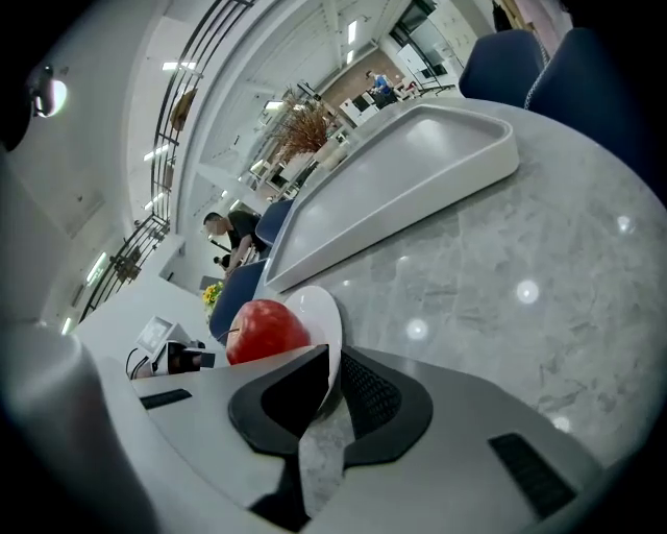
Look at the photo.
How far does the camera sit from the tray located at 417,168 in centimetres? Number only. 13.3
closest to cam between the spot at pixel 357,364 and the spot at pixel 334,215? spot at pixel 357,364
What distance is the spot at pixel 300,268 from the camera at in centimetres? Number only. 18.7
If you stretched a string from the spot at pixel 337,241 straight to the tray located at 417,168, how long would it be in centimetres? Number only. 11.1
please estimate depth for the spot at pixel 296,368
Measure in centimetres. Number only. 7.3
